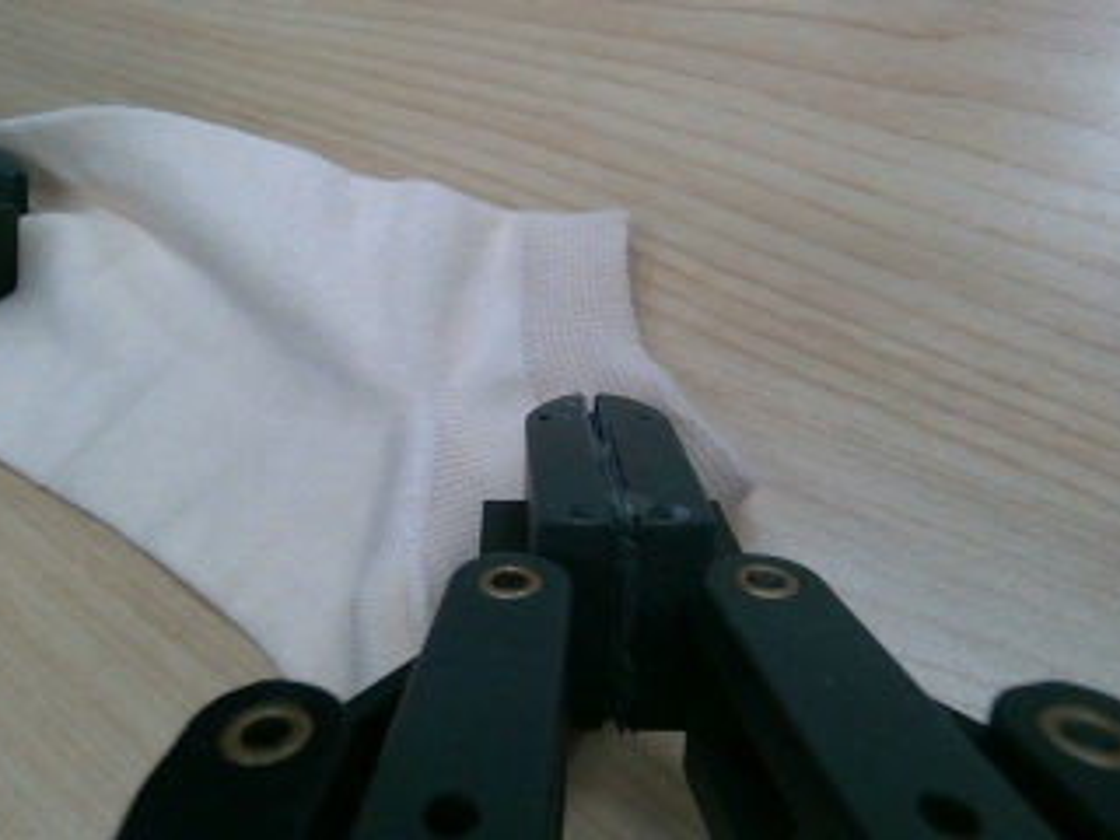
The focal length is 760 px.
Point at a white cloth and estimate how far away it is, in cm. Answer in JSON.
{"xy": [288, 330], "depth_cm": 13.4}
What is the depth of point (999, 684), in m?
0.092
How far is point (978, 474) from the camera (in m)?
0.105
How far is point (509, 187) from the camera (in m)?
0.150
